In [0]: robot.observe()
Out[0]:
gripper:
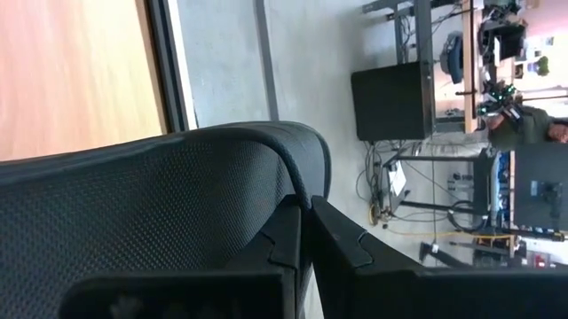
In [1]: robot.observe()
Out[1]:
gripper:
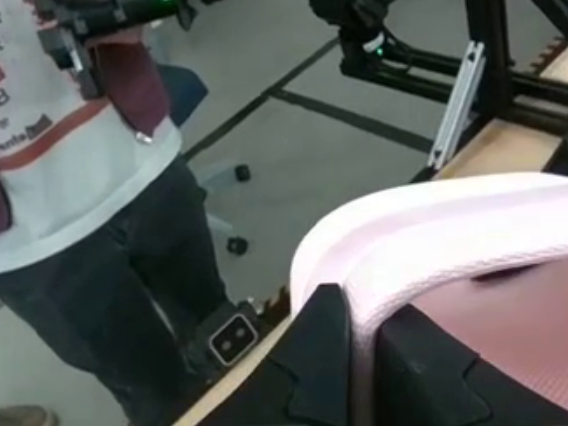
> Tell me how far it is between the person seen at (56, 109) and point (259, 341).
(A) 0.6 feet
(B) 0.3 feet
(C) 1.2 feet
C
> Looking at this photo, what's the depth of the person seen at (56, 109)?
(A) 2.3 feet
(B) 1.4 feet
A
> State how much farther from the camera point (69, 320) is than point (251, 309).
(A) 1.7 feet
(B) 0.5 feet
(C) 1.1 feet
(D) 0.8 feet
D
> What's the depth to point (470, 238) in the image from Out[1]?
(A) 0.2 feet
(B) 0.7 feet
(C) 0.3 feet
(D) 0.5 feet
C
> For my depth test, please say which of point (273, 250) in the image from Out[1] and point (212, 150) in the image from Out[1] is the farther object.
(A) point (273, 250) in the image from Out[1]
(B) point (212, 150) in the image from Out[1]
B
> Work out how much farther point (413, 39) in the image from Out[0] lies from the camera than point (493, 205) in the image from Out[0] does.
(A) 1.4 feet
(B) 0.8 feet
A
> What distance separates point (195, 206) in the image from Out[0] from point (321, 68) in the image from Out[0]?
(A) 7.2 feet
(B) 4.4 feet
A
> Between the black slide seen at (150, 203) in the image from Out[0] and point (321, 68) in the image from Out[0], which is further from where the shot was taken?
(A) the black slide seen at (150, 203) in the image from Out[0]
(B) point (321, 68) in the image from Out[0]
B
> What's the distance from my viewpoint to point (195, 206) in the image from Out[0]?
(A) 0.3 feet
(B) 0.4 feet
B
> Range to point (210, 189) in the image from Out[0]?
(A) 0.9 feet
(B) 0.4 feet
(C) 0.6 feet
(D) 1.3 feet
B
